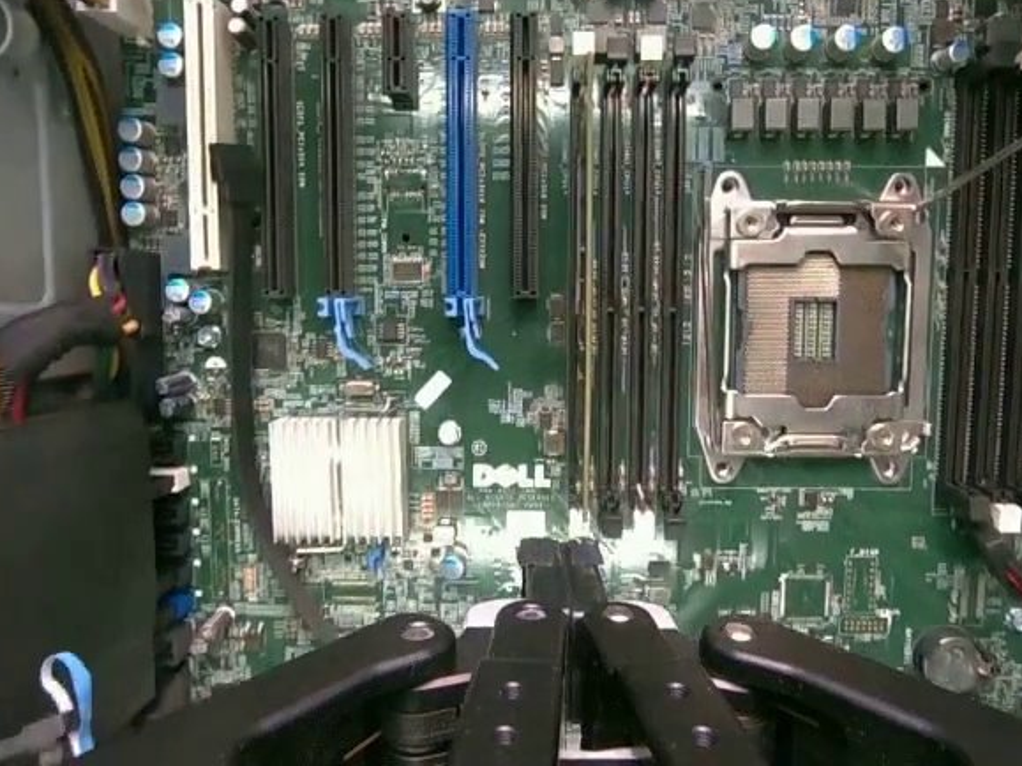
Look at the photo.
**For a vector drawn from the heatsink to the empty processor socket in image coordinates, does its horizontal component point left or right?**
right

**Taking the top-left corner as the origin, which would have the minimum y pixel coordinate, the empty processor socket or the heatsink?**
the empty processor socket

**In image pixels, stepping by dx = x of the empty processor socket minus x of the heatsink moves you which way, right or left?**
right

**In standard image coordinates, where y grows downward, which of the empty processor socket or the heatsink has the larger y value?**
the heatsink

